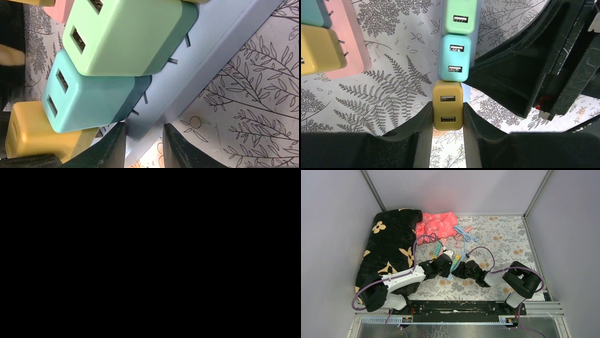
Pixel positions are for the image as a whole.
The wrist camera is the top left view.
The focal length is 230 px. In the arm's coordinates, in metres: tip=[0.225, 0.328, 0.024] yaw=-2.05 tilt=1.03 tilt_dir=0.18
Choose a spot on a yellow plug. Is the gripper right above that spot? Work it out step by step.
Yellow plug: pixel (31, 132)
Going straight down, the gripper lands at: (144, 128)
Offset right in the picture ≈ -0.017 m
Offset up in the picture ≈ 0.007 m
Picture right, in the arm's axes = (cos(yaw), sin(yaw)) = (cos(-2.05), sin(-2.05)) = (-0.461, -0.887)
Picture up, in the arm's axes = (-sin(yaw), cos(yaw)) = (0.887, -0.461)
Move = offset right × picture right + offset up × picture up = -0.017 × (-0.461, -0.887) + 0.007 × (0.887, -0.461) = (0.014, 0.012) m
Goal = tip + move = (0.225, 0.328) + (0.014, 0.012) = (0.239, 0.340) m
Distance to move = √(0.014² + 0.012²) = 0.018 m
Lined up (within 0.02 m)? 0.018 < 0.02, so yes
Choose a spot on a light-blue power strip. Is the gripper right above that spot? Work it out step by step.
Light-blue power strip: pixel (216, 38)
Going straight down, the gripper lands at: (144, 128)
Offset right in the picture ≈ 0.052 m
Offset up in the picture ≈ 0.051 m
Picture right, in the arm's axes = (cos(yaw), sin(yaw)) = (cos(-2.05), sin(-2.05)) = (-0.461, -0.887)
Picture up, in the arm's axes = (-sin(yaw), cos(yaw)) = (0.887, -0.461)
Move = offset right × picture right + offset up × picture up = 0.052 × (-0.461, -0.887) + 0.051 × (0.887, -0.461) = (0.021, -0.070) m
Goal = tip + move = (0.225, 0.328) + (0.021, -0.070) = (0.246, 0.258) m
Distance to move = √(0.021² + (-0.070)²) = 0.073 m
Lined up (within 0.02 m)? 0.073 ≥ 0.02, so no
